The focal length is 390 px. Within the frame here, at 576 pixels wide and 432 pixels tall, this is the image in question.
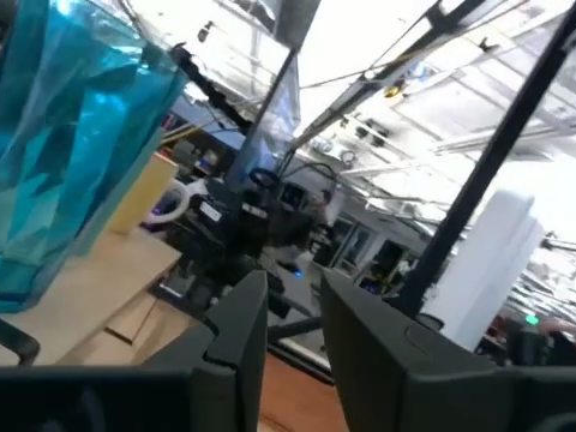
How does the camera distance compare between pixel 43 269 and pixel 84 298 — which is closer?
pixel 43 269

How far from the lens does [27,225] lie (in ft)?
0.603

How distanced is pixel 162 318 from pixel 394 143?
169.59 inches

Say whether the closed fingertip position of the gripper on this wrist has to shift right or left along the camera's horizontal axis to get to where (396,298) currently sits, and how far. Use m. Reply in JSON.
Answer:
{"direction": "right", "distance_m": 0.219}

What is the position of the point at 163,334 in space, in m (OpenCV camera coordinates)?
(-0.203, 0.192, 0.616)

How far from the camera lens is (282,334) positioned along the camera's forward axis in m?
0.844

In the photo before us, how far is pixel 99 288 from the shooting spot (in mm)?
285

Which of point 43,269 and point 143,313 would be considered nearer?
point 43,269

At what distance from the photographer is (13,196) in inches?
6.98

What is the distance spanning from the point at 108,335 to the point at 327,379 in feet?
1.644

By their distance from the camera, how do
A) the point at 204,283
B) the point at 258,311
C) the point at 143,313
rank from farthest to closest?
1. the point at 204,283
2. the point at 143,313
3. the point at 258,311

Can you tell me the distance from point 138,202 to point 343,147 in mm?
4372

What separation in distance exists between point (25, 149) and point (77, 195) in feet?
0.103

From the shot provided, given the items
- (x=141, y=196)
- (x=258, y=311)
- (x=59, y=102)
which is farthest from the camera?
(x=141, y=196)

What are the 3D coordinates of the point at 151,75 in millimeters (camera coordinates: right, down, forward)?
(-69, -71, 191)

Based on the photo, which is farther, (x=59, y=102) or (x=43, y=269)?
(x=43, y=269)

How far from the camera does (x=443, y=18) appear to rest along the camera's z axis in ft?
7.206

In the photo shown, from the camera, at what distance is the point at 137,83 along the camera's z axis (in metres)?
0.187

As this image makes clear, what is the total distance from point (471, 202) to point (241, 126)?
2.903ft

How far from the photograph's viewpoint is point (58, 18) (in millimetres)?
163

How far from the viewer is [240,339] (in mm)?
66

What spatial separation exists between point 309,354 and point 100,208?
80.1 cm

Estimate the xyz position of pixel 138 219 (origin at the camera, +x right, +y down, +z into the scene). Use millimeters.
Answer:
(-182, 4, 460)

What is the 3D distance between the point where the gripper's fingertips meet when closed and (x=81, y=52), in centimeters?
14.7

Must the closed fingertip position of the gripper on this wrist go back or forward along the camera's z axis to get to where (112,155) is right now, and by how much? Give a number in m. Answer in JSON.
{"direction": "forward", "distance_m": 0.083}

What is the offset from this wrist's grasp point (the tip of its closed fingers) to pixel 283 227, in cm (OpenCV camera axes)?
(-1.0, -0.2, 51.2)

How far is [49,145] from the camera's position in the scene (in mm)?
177
